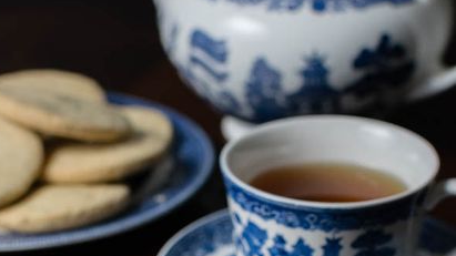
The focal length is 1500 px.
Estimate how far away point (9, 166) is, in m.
0.728
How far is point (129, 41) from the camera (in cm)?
102.5
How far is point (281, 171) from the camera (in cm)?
68.3
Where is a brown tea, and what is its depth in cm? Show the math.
Position in the image: (328, 182)
Endpoints: (251, 180), (405, 185)
Size in the image = √((405 - 251)² + (185 - 180)²) = 154 px
Physical size ≈ 7.0 cm
Depth = focal length × physical size / size in the image = 1500 × 7.0 / 154 = 68.2 cm
